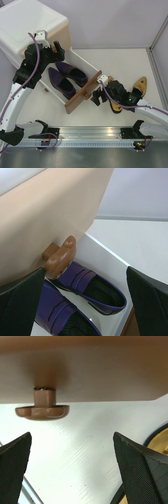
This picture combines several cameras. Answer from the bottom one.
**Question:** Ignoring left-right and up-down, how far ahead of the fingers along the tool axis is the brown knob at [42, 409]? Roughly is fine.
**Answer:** 2 cm

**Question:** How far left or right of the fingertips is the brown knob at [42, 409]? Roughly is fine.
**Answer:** 3 cm left

